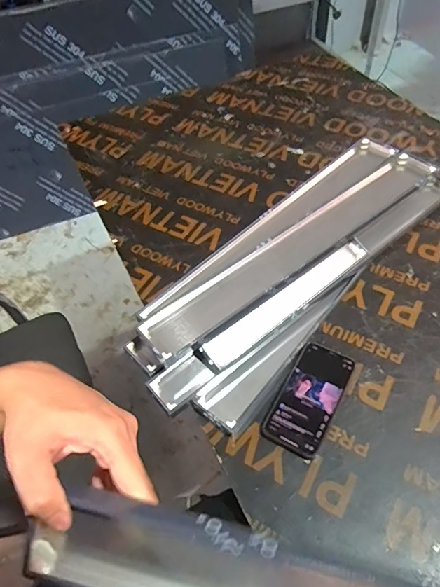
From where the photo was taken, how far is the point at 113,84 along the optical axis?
169.2 cm

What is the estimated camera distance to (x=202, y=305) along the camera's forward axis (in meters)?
0.652

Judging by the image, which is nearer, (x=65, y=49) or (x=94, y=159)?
(x=94, y=159)

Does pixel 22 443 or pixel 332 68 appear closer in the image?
pixel 22 443

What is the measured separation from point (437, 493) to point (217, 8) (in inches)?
72.93

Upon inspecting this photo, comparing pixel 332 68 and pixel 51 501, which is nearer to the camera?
pixel 51 501

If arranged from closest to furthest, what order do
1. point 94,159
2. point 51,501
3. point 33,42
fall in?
point 51,501 → point 94,159 → point 33,42

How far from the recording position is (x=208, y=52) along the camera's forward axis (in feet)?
5.875

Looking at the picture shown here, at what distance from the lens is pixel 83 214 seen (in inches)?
74.40

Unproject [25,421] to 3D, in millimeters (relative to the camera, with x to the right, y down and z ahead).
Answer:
(-132, 87, 290)

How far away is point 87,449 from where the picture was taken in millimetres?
291

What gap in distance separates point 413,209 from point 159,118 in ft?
2.126

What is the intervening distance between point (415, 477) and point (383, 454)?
4.2 cm

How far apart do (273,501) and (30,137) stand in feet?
5.478

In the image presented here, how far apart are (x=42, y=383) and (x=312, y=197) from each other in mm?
596

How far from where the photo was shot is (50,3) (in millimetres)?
1571

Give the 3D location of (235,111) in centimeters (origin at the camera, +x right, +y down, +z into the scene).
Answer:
(3.7, -44.9, 105.5)

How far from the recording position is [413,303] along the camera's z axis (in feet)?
2.205

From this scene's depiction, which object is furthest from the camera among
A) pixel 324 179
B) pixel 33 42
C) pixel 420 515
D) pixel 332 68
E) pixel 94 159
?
pixel 33 42

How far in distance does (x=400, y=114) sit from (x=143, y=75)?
1.100 metres

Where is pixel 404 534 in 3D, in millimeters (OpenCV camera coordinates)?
(206, 269, 477)

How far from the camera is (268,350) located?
0.636 metres

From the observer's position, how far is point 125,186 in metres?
0.898
